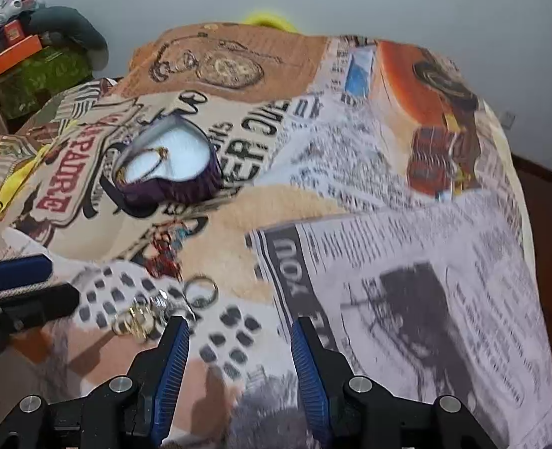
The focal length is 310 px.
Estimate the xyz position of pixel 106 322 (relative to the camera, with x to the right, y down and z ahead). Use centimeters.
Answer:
(-10.7, 6.2, 16.8)

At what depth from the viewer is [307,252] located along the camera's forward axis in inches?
8.62

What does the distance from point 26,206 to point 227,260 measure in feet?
0.879

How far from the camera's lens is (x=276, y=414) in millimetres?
134

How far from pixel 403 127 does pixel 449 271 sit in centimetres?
31.1

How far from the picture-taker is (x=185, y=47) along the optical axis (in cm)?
54.9

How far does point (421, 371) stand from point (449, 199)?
198mm

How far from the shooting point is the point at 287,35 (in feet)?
2.139

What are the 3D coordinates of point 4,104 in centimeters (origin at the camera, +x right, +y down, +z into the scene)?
(-147.0, -73.2, 112.8)

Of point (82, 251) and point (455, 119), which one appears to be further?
point (455, 119)

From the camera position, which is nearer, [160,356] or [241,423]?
[160,356]

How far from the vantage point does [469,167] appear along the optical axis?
40.5 cm

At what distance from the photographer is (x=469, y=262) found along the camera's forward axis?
9.34 inches

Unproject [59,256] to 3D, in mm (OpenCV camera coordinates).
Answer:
(-201, 27, 236)

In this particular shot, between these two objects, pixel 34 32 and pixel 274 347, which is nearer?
pixel 274 347

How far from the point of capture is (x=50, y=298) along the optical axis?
115 millimetres

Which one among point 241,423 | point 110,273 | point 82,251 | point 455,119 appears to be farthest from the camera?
point 455,119

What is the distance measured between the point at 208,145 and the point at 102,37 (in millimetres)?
1629

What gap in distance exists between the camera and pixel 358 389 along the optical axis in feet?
0.248

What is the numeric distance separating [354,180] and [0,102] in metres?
1.917

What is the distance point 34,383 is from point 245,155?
276 mm

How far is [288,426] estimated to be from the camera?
12.8 cm

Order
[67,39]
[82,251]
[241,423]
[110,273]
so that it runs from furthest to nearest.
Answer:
[67,39] → [82,251] → [110,273] → [241,423]
